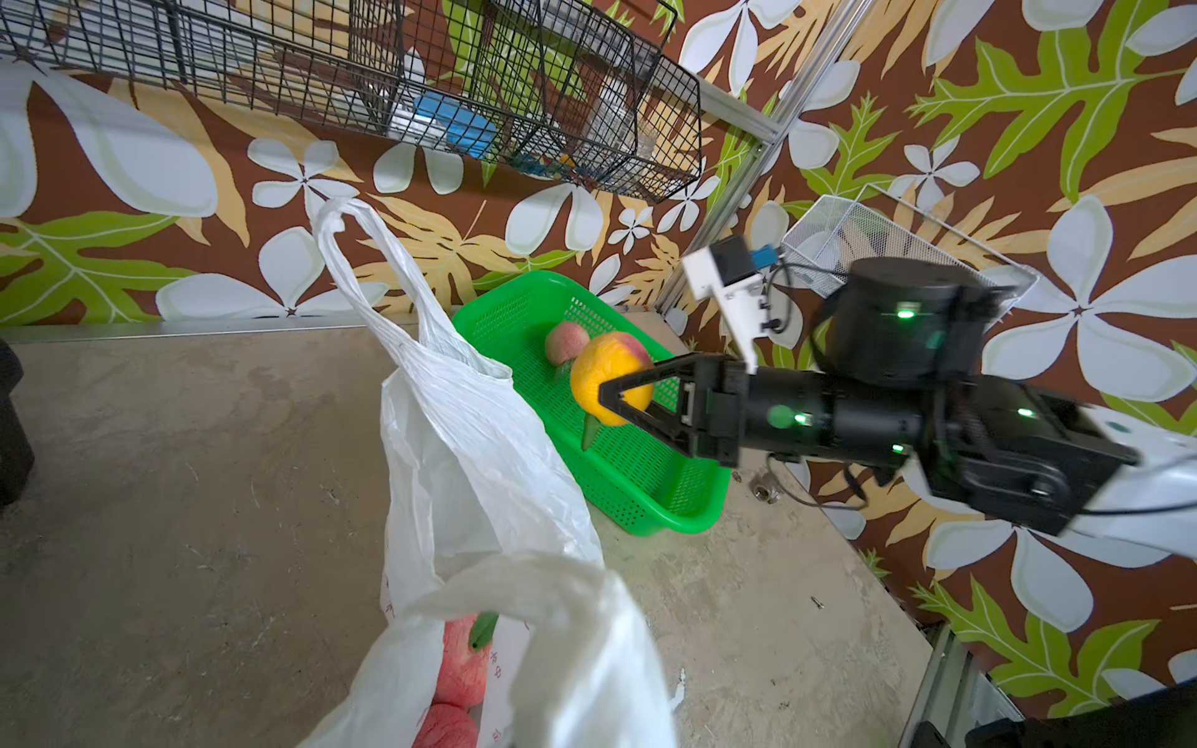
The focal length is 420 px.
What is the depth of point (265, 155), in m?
0.41
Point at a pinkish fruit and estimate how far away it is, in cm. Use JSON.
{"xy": [567, 338], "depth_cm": 61.6}
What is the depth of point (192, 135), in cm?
37.0
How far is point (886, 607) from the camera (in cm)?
63.6
